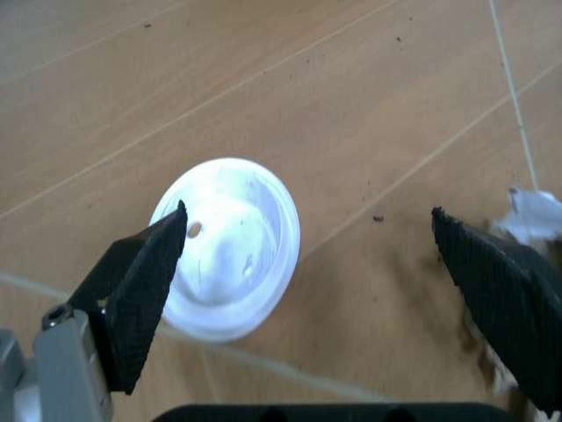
When you look at this photo, can you tell me which of the two, pixel column 184, row 119 or pixel column 86, row 41, is positioned farther away from the camera that took it? Use a full sentence. Measured from the camera, the farther of pixel column 184, row 119 and pixel column 86, row 41 is pixel column 86, row 41.
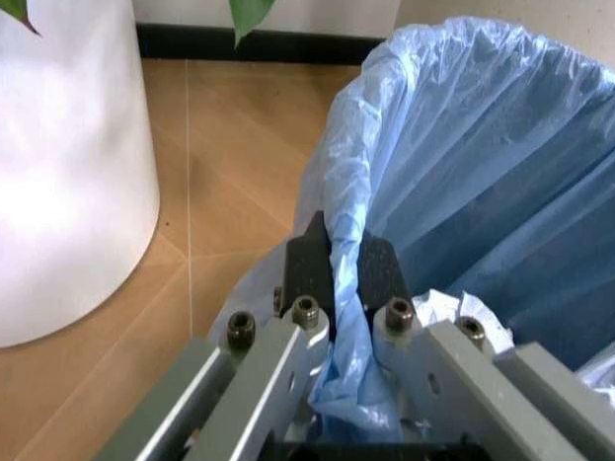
When you look at this photo, can you tell me which of the two, pixel column 527, row 160 or pixel column 526, row 315, is positioned farther away from the camera that took it? Use a full sentence. Measured from the camera, the farther of pixel column 527, row 160 and pixel column 526, row 315 is pixel column 526, row 315.
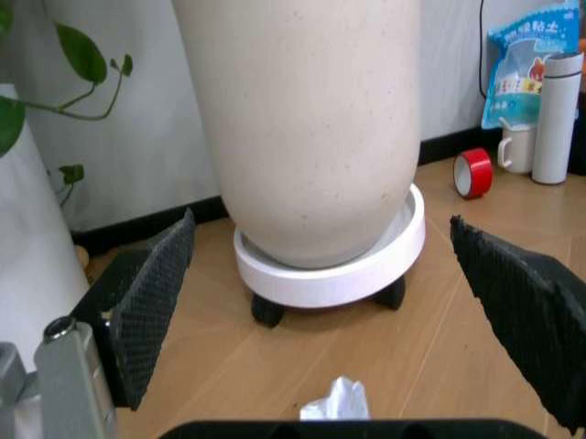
When you look at this photo, can you tell me which of the two, pixel column 316, row 403 or pixel column 81, row 213, is positioned farther away from the camera that took it? Use a full sentence. Measured from the camera, the farther of pixel column 316, row 403 and pixel column 81, row 213 is pixel column 81, row 213.
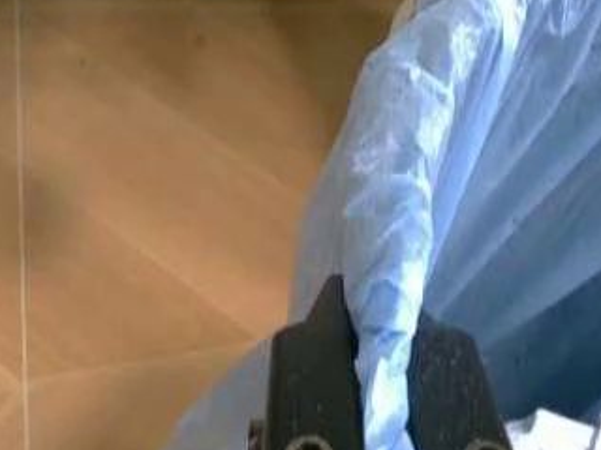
When you look at this photo, can you tell me which of the two, pixel column 121, row 299 or pixel column 504, row 171, is positioned farther away from the camera that took it? Use a full sentence. Measured from the camera, the farther of pixel column 121, row 299 and pixel column 504, row 171 is pixel column 121, row 299.
